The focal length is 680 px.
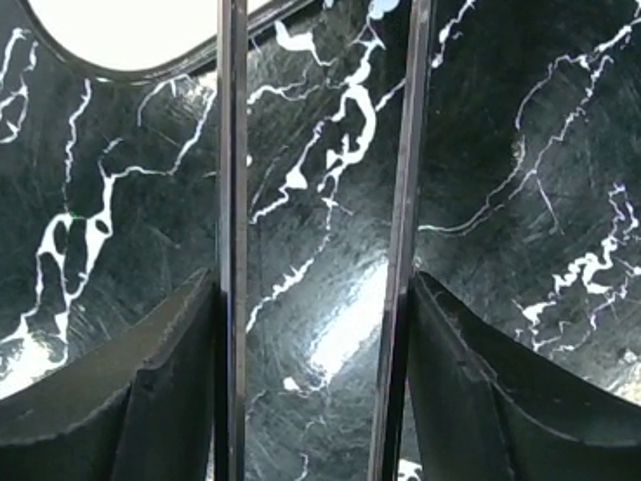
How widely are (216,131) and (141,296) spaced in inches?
2.98

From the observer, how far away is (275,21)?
0.222 metres

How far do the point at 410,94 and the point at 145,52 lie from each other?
93 mm

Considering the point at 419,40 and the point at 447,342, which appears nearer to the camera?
the point at 447,342

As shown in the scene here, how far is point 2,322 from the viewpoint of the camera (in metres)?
0.292

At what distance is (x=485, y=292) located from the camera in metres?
0.247

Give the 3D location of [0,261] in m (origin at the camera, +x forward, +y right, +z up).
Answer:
(0.284, -0.134, -0.009)

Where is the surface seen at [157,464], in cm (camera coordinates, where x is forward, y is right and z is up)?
(9.1, -2.1, -2.9)

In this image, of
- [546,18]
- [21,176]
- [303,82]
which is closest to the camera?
[546,18]

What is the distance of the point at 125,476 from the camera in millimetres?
78

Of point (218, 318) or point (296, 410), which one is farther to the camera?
point (296, 410)

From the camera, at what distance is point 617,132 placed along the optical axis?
222 millimetres

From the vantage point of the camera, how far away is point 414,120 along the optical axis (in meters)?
0.232

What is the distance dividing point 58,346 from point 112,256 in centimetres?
5.1

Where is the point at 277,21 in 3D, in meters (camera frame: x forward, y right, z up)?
(0.234, -0.015, 0.077)

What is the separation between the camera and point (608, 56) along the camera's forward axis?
8.50 inches

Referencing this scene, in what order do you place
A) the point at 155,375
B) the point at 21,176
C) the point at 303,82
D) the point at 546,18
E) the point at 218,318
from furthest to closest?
the point at 21,176 → the point at 303,82 → the point at 546,18 → the point at 218,318 → the point at 155,375

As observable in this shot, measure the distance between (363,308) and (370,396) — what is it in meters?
0.037

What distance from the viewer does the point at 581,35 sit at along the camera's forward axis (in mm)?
216

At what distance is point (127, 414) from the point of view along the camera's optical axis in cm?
7.9

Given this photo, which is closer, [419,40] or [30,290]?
[419,40]

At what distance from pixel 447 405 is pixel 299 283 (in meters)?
0.161

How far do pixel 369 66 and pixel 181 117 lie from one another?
0.072m
